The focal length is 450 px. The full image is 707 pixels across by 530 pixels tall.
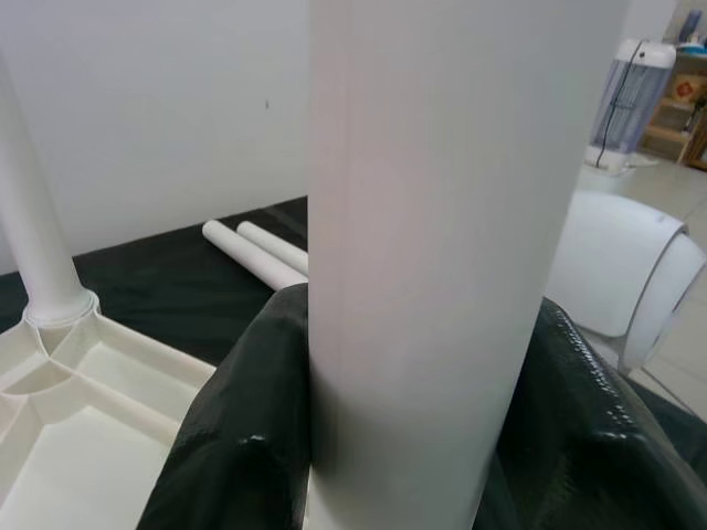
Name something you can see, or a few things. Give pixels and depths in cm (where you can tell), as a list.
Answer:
- white appliance [629,275]
- upright white leg [443,222]: 5.3 cm

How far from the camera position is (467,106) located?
50mm

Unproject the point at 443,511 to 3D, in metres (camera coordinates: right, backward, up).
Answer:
(0.015, -0.074, -0.041)

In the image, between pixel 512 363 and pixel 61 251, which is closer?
pixel 512 363

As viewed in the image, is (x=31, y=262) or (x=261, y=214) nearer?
(x=31, y=262)

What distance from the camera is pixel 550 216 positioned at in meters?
0.06

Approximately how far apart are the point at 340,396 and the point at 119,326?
1.250ft

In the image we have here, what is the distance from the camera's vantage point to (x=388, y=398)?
6.1 centimetres

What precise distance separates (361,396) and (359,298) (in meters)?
0.01

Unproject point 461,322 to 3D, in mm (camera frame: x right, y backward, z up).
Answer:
(13, -56, -7)

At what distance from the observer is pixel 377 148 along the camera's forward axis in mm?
52

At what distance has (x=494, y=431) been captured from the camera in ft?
0.23

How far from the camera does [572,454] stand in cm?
5.5

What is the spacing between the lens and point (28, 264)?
0.35 metres

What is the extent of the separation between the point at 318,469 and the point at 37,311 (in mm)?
381

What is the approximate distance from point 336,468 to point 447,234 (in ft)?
0.14

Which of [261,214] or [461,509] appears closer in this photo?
[461,509]

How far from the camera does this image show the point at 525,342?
0.205ft
